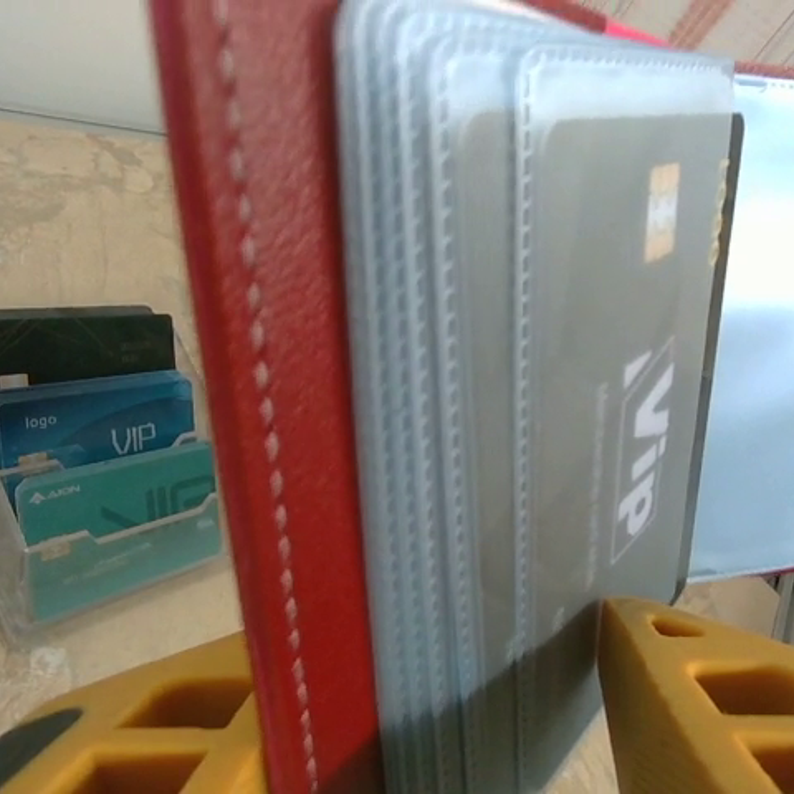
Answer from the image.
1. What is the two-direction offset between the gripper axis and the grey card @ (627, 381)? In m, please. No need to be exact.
0.02 meters right and 0.04 meters up to line up with the grey card @ (627, 381).
